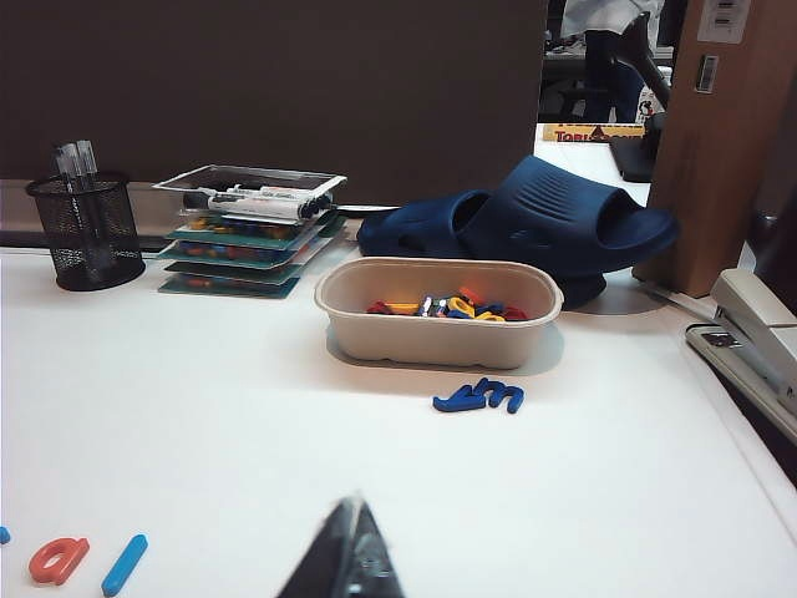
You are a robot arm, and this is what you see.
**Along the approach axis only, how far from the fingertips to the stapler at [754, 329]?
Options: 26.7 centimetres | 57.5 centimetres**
26.7 centimetres

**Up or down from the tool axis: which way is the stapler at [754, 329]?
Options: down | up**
down

